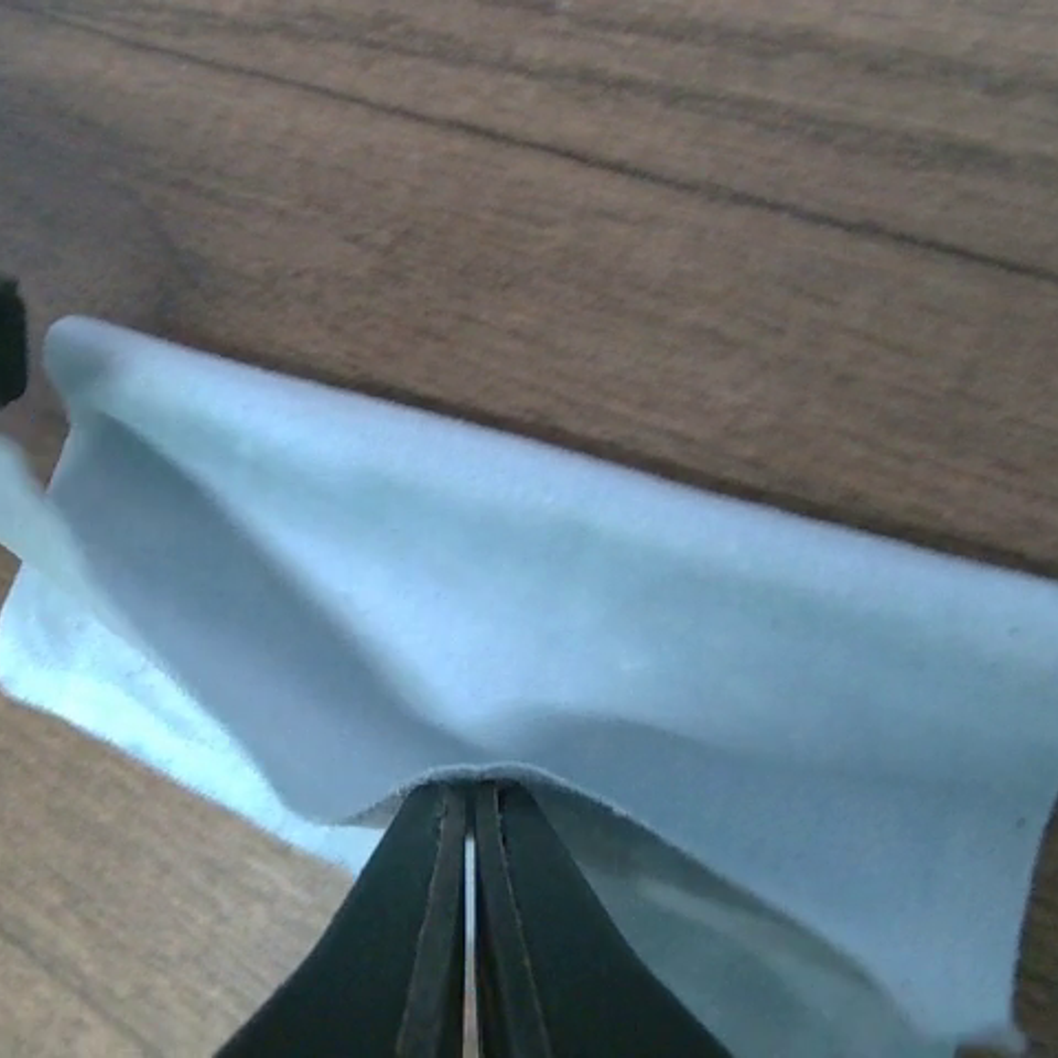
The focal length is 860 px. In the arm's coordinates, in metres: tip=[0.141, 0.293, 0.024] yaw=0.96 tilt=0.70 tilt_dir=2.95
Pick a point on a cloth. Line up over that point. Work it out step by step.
Cloth: at (799, 737)
Going straight down, the gripper lands at: (468, 839)
Error right in the picture ≈ 0.036 m
Error up in the picture ≈ 0.012 m
Picture right, in the arm's axes = (cos(yaw), sin(yaw)) = (cos(0.96), sin(0.96)) = (0.574, 0.819)
Picture up, in the arm's axes = (-sin(yaw), cos(yaw)) = (-0.819, 0.574)
Move = error right · picture right + error up · picture up = 0.036 · (0.574, 0.819) + 0.012 · (-0.819, 0.574) = (0.011, 0.036) m
Target = tip + move = (0.141, 0.293) + (0.011, 0.036) = (0.152, 0.329) m
Distance to move = √(0.011² + 0.036²) = 0.038 m
Lined up already (within 0.02 m)? 0.038 ≥ 0.02, so no
